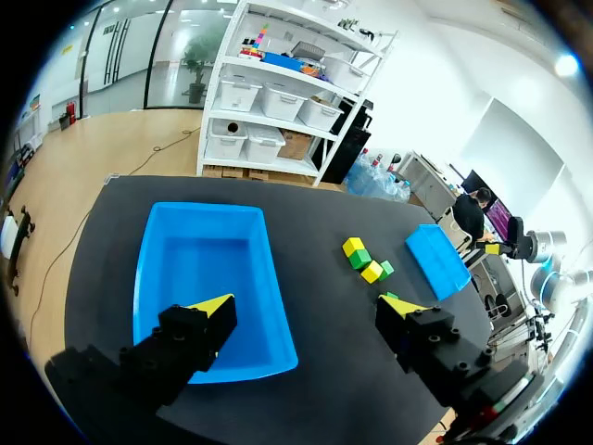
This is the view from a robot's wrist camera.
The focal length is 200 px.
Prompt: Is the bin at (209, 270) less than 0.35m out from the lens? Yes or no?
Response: Yes

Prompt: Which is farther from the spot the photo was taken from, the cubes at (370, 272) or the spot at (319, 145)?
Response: The spot at (319, 145)

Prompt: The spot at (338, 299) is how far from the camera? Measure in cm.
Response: 32.5cm

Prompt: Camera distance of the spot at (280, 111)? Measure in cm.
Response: 126.9cm

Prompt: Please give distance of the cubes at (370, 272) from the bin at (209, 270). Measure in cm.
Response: 29.5cm

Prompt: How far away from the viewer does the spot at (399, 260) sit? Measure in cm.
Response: 47.0cm

